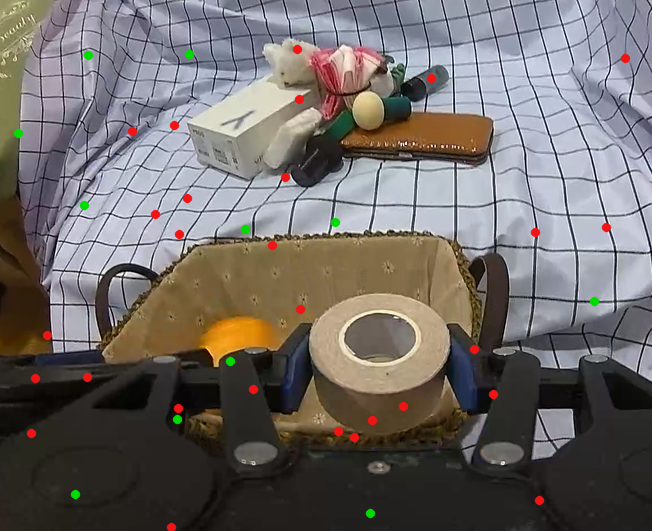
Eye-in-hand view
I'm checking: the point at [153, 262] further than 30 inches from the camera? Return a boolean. false
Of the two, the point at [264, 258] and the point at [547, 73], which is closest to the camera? Looks like the point at [264, 258].
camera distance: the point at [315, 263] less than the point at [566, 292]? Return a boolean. false
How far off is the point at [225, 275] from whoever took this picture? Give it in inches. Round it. Looks like 14 inches.
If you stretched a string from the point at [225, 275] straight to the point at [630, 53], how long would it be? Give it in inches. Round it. Roughly 19 inches.
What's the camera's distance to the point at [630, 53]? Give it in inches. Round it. 13 inches.
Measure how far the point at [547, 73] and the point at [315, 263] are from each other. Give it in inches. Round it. Roughly 16 inches in a straight line.
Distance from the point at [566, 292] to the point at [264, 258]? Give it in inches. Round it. 10 inches or so.
